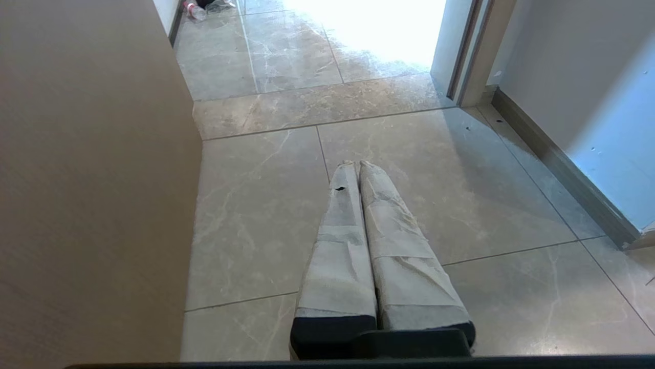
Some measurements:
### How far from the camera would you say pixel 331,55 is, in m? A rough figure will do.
1.54 m.

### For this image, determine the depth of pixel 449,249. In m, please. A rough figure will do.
0.86 m.

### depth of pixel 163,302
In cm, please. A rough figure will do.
67 cm.

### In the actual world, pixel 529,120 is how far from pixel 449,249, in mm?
571 mm.

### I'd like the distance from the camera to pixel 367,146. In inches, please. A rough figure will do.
44 in.

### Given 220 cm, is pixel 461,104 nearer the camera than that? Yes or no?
Yes.

